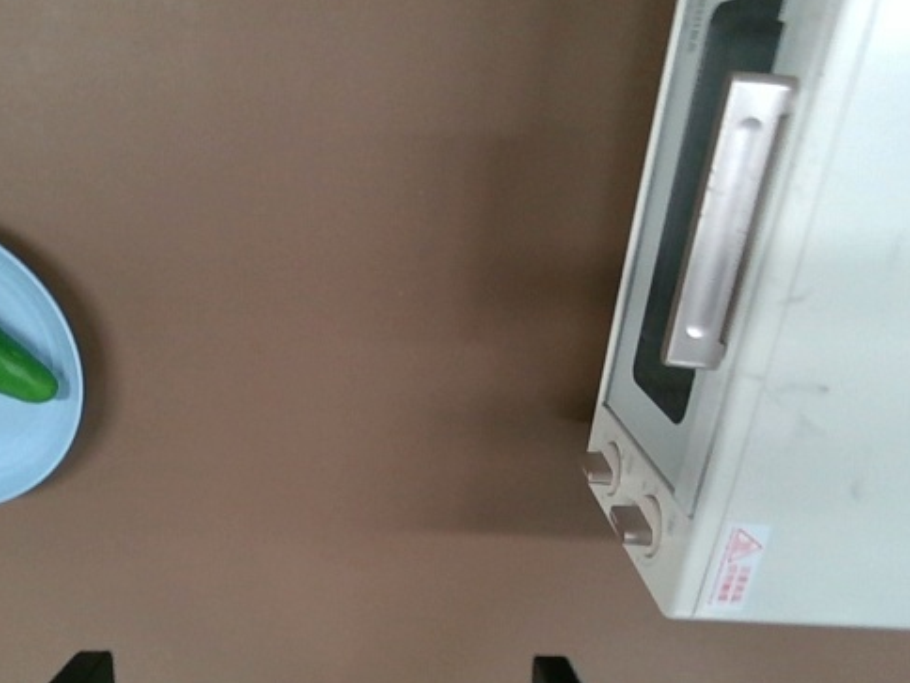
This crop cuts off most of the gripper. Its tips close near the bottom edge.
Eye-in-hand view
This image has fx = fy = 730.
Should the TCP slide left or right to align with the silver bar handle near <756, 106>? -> right
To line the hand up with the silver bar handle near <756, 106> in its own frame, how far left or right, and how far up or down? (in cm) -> 17.1 right, 16.3 up
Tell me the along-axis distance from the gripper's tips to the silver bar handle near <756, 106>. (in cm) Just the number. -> 17.9
